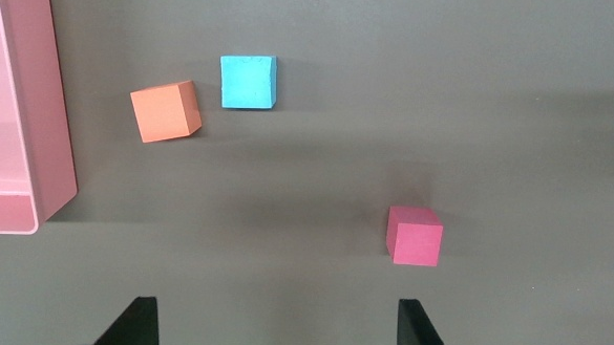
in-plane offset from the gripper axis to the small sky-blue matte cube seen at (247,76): 0.058 m left; 0.126 m up
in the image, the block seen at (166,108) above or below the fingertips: above
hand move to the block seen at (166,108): 0.156 m left; 0.089 m up; 0.327 m forward
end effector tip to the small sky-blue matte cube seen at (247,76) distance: 0.347 m
